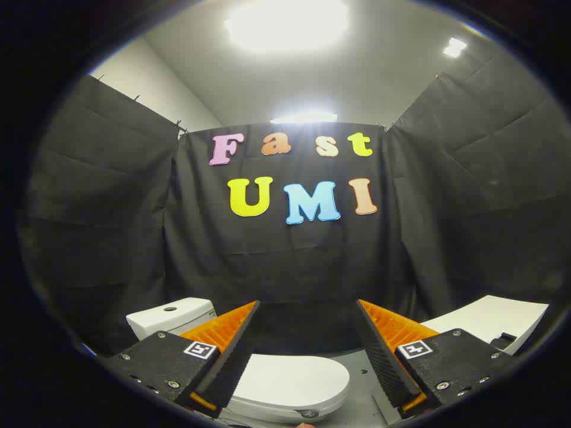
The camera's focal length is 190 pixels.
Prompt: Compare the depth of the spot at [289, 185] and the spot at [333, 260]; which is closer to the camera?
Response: spot at [333, 260]

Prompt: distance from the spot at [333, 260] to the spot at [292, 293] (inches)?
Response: 13.5

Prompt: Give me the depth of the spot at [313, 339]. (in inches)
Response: 38.1

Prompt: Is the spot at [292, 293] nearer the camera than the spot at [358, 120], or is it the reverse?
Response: spot at [292, 293]

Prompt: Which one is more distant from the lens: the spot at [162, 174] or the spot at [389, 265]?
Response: spot at [162, 174]

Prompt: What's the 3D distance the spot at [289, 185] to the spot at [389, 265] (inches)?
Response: 36.4

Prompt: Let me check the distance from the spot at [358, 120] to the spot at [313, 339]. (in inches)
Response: 139.0

